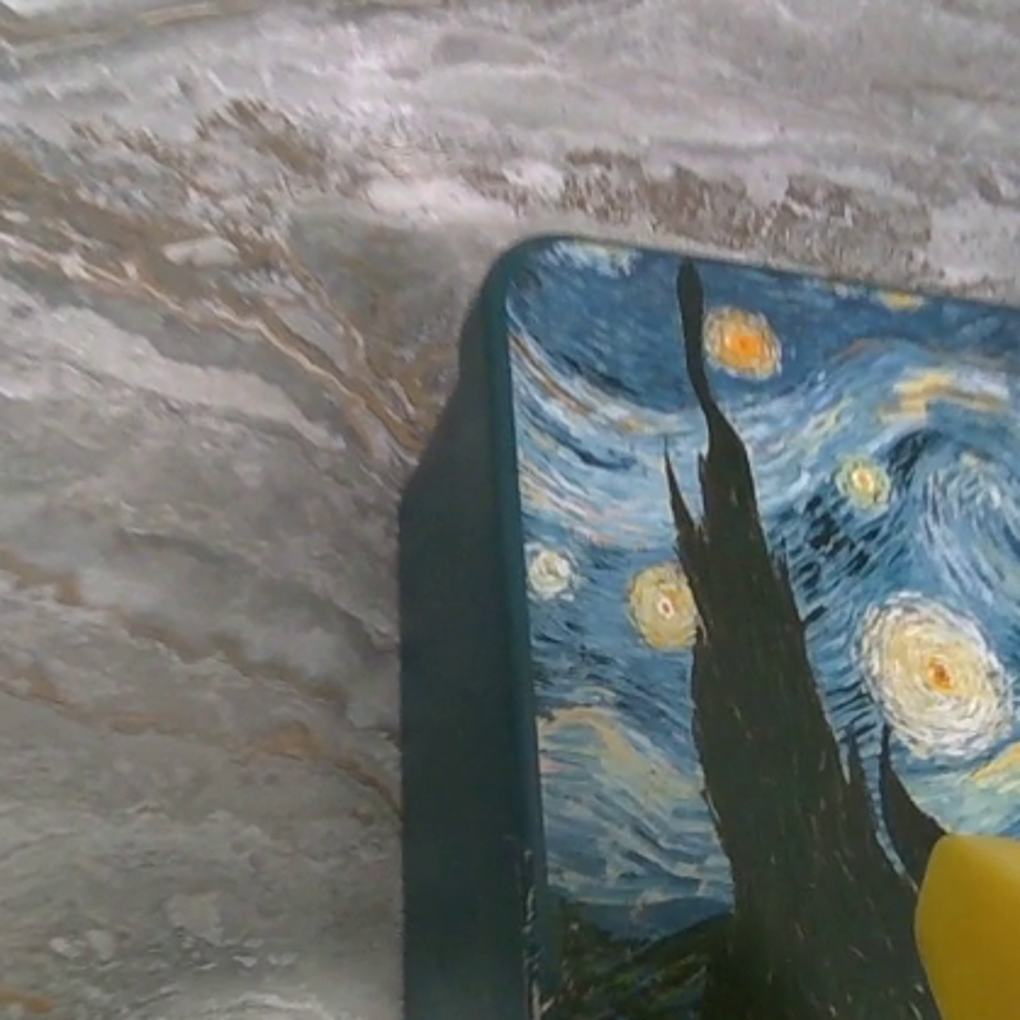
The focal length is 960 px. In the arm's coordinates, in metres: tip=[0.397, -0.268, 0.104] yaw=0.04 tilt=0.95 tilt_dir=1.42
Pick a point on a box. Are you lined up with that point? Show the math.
Box: pixel (811, 629)
Where the gripper would land if lowered straight down: (323, 952)
Error right in the picture ≈ 0.052 m
Error up in the picture ≈ 0.035 m
Picture right, in the arm's axes = (cos(yaw), sin(yaw)) = (cos(0.04), sin(0.04)) = (0.999, 0.040)
Picture up, in the arm's axes = (-sin(yaw), cos(yaw)) = (-0.040, 0.999)
Move = error right × picture right + error up × picture up = 0.052 × (0.999, 0.040) + 0.035 × (-0.040, 0.999) = (0.051, 0.037) m
New position = tip + move = (0.397, -0.268) + (0.051, 0.037) = (0.448, -0.231) m
Length of the move = √(0.051² + 0.037²) = 0.063 m
Lined up (within 0.02 m)? 0.063 ≥ 0.02, so no
